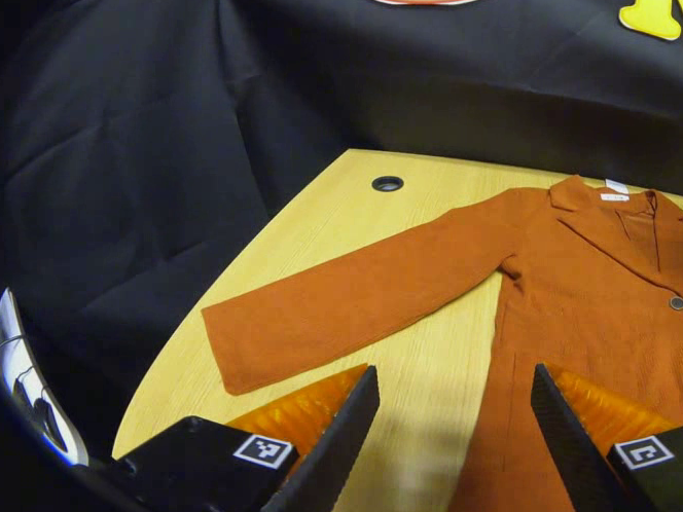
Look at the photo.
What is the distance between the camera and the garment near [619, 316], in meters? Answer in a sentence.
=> From the viewpoint of this photo, the garment near [619, 316] is 0.245m away.
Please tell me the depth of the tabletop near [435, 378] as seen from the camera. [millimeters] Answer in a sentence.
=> The z-distance from the camera to the tabletop near [435, 378] is 257mm.
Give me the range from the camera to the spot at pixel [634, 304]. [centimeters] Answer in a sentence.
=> The depth of the spot at pixel [634, 304] is 24.8cm.
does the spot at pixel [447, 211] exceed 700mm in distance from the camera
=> no
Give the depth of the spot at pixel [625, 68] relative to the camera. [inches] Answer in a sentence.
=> The spot at pixel [625, 68] has a depth from the camera of 10.5in.
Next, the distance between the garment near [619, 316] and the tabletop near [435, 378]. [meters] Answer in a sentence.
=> The vector from the garment near [619, 316] to the tabletop near [435, 378] has a length of 0.210m.
